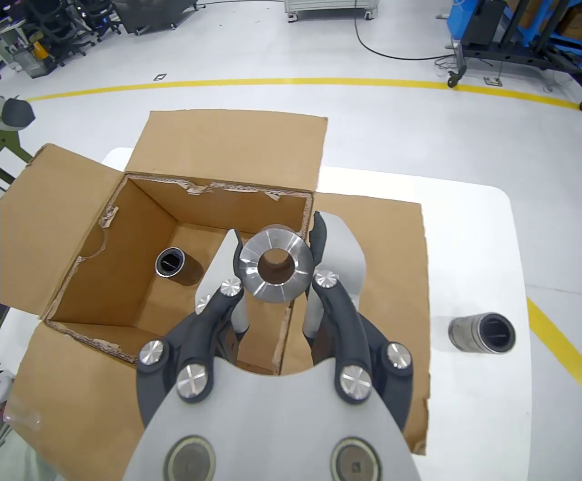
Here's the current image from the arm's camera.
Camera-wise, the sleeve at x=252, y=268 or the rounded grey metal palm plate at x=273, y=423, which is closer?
rounded grey metal palm plate
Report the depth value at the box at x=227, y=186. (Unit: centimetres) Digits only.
29.9
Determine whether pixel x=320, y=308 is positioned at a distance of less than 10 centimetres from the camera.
yep
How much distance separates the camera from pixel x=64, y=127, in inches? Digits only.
76.1
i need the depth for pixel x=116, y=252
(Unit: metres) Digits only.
0.337
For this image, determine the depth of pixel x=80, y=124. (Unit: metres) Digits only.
1.900
